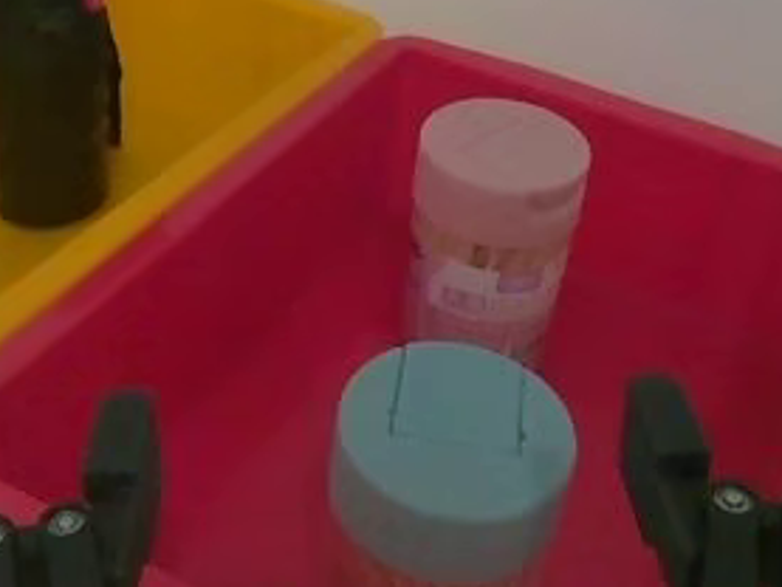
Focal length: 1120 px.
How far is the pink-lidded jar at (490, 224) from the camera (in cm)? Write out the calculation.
Real size ≈ 4.6 cm
Edge pixels: (416, 208), (570, 242)
Apparent size = √((570 − 416)² + (242 − 208)²) = 158 px
Distance from the camera = focal length × real size ÷ apparent size = 1120 × 4.6 ÷ 158 = 32.6 cm
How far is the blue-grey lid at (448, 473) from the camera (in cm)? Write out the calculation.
Real size ≈ 5.1 cm
Edge pixels: (428, 580), (474, 347)
Apparent size = √((474 − 428)² + (580 − 347)²) = 237 px
Distance from the camera = focal length × real size ÷ apparent size = 1120 × 5.1 ÷ 237 = 24.1 cm
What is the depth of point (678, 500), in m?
0.154
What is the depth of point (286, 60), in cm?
42.6
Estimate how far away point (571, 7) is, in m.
0.464
